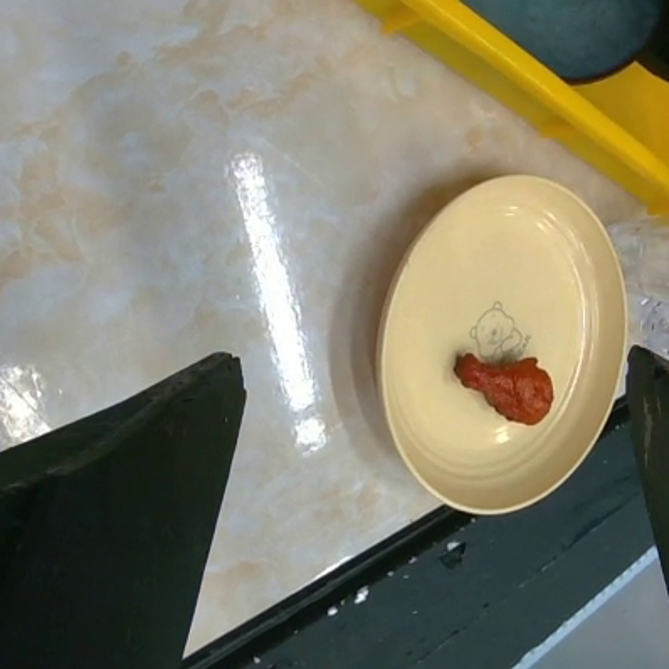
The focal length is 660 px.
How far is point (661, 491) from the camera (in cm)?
12.4
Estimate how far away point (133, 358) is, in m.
0.283
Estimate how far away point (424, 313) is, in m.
0.367
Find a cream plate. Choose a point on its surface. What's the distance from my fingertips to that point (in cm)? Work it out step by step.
Where the fingertips would meet: at (431, 368), depth: about 14.9 cm
Cream plate: at (510, 274), depth: about 40.7 cm
Forward = object depth - fingertip depth = 40.7 - 14.9 = 25.8 cm
Right of the fingertips: about 5.0 cm
Down from the fingertips: about -2.5 cm
Distance = sqrt(forward^2 + right^2 + down^2) = sqrt(25.8^2 + 5.0^2 + (-2.5)^2) = 26.4 cm
